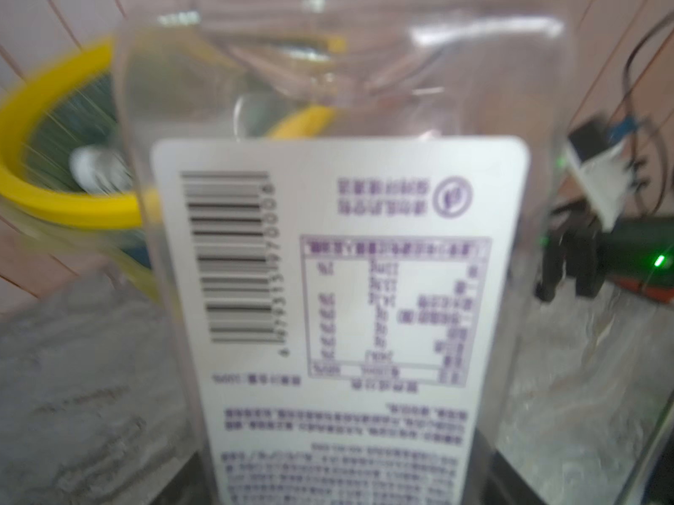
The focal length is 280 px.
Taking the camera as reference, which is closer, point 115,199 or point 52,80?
point 115,199

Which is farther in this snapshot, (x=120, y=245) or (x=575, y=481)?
(x=575, y=481)

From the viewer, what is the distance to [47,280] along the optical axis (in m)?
0.506

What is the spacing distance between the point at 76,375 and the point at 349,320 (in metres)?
0.544

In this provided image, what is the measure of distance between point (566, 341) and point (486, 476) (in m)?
0.451

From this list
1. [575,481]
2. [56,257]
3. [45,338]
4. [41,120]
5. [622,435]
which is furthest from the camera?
[56,257]

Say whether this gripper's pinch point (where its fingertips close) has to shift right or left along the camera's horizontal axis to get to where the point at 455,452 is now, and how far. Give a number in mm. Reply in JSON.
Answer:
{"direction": "right", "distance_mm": 22}

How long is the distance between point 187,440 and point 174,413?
0.133ft

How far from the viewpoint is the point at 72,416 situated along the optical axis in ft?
1.244

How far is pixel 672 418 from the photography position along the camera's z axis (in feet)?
1.098

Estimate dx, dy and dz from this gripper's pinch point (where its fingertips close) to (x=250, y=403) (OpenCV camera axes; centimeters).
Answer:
(-1.8, -2.6, -3.8)

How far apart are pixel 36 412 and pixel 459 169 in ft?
1.923

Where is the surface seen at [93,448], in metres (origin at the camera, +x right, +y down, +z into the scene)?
(-0.308, 0.232, 0.356)

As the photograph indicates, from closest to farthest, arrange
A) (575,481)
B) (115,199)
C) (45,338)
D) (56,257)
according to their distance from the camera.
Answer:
(115,199), (575,481), (45,338), (56,257)

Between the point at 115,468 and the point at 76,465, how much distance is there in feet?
0.170

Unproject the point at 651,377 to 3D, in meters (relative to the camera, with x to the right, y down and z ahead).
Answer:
(0.416, 0.155, 0.361)

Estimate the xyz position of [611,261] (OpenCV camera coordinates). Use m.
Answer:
(0.249, 0.008, 0.252)

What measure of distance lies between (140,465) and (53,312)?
0.300 meters

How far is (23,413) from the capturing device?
385 mm

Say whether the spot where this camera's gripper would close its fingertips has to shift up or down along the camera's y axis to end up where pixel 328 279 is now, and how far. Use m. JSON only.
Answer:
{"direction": "up", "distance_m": 0.049}

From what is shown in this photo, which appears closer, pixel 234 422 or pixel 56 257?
pixel 234 422

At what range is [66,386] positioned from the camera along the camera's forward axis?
40.2 cm

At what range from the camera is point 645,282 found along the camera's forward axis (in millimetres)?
242

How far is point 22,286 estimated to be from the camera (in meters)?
0.487

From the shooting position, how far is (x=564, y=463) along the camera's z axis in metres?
0.318

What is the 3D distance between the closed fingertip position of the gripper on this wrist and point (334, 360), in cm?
5.4

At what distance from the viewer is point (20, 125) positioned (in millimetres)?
222
